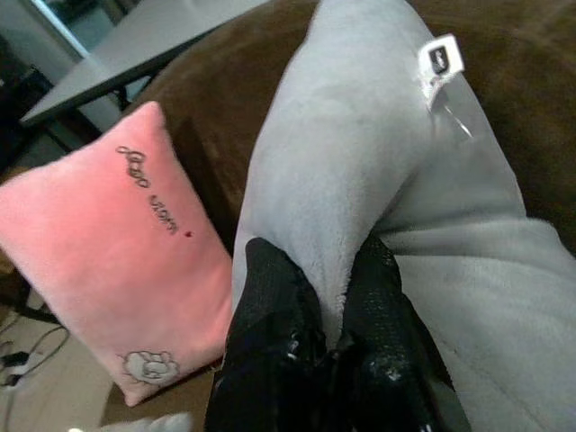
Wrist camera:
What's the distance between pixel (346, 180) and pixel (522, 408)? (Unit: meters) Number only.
0.058
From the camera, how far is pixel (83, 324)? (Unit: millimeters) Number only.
477
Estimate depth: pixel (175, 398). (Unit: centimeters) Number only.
56.3
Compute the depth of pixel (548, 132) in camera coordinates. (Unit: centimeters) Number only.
24.0
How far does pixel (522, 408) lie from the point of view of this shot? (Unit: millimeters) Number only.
74
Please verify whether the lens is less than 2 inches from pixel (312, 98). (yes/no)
No.
